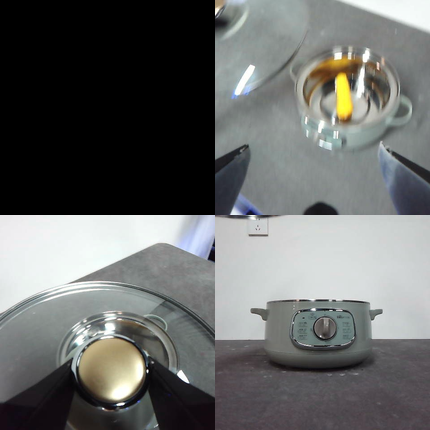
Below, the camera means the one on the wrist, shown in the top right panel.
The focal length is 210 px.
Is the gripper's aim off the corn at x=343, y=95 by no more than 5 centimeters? no
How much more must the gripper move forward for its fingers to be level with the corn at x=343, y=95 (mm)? approx. 399 millimeters
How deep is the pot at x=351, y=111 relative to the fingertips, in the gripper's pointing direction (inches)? approx. 14.7 inches
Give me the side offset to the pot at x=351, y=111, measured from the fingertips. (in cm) right by 8.5 centimeters
